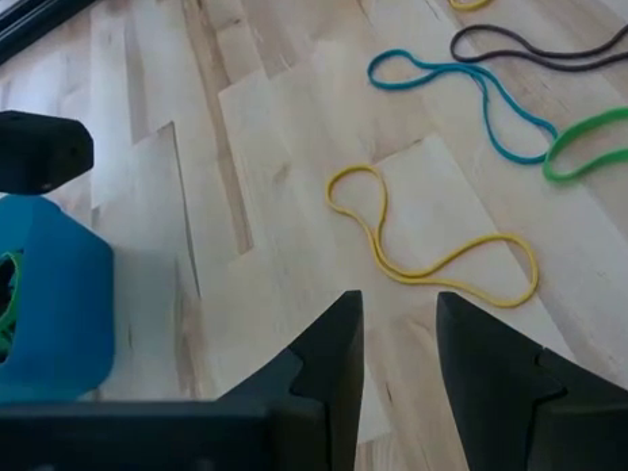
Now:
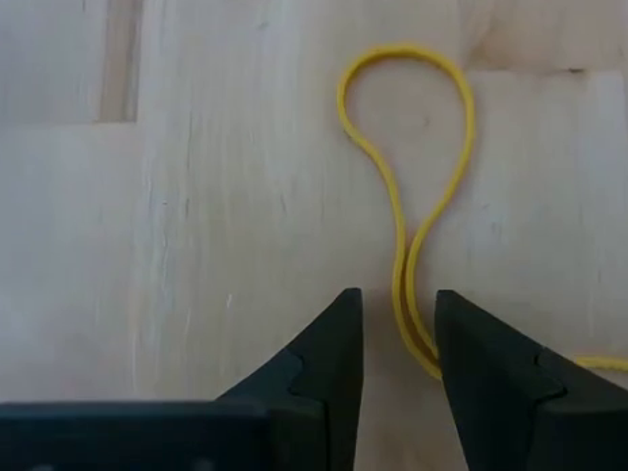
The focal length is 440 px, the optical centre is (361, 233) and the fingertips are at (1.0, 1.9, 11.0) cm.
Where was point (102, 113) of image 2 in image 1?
[239, 250]
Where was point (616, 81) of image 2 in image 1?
[436, 137]
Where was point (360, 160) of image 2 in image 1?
[345, 220]
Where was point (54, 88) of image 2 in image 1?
[222, 251]
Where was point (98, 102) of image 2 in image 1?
[238, 247]
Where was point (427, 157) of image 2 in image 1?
[370, 204]
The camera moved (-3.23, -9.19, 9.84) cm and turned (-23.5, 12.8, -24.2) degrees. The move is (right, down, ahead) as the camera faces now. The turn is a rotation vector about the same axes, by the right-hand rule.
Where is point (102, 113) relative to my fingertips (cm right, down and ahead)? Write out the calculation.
Match in image 1: (239, 250)
Lens distortion: small
With the camera's turn undone = (239, 250) rotated by (23.5, -12.8, 24.2) degrees = (154, -30)
Disparity in y = -30 - 113 = -143 px
Pixels from centre = -30 - 233 = -263 px
Depth = (focal length * move down - pixels from centre * move ahead) / disparity = (440 * (-9.19) - (-263) * 9.84) / (-143) = (-4043.6 - (-2587.92)) / (-143) = -1455.68 / (-143) = 10.2 cm
Right of the camera = (x - centre x) * depth / focal length = (102 - 361) * 10.2 / 440 = -6.0 cm
Down from the camera = (y - centre y) * depth / focal length = (113 - 233) * 10.2 / 440 = -2.8 cm
From the fingertips = (right, down, depth) - fingertips = (-6.0, -2.8, 10.2) - (1.0, 1.9, 11.0) = (-7.0, -4.7, -0.8) cm
Between the fingers? no
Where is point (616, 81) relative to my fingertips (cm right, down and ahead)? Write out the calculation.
Match in image 1: (436, 137)
Lens distortion: small
With the camera's turn undone = (436, 137) rotated by (23.5, -12.8, 24.2) degrees = (423, -45)
Disparity in x = 423 - 616 = -193 px
Pixels from centre = 423 - 361 = 62 px
Depth = (focal length * move right - pixels from centre * move ahead) / disparity = (440 * (-3.23) - 62 * 9.84) / (-193) = (-1421.2 - 610.08) / (-193) = -2031.28 / (-193) = 10.5 cm
Right of the camera = (x - centre x) * depth / focal length = (616 - 361) * 10.5 / 440 = 6.1 cm
Down from the camera = (y - centre y) * depth / focal length = (81 - 233) * 10.5 / 440 = -3.6 cm
From the fingertips = (right, down, depth) - fingertips = (6.1, -3.6, 10.5) - (1.0, 1.9, 11.0) = (5.1, -5.5, -0.5) cm
Between the fingers? no
